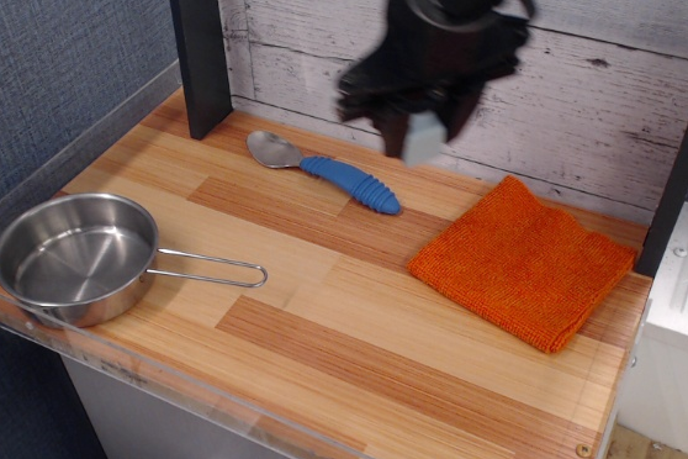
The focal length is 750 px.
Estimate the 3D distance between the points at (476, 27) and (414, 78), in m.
0.046
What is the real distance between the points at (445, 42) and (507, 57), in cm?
6.4
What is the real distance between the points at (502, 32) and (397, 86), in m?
0.063
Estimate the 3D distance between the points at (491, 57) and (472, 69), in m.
0.013
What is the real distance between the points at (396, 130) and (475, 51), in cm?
5.6
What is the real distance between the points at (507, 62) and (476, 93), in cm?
2.5
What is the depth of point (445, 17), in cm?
32.3
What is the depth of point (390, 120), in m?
0.382
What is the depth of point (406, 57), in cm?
37.0
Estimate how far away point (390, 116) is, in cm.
38.0
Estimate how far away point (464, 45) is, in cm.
35.1
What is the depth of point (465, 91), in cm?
39.0
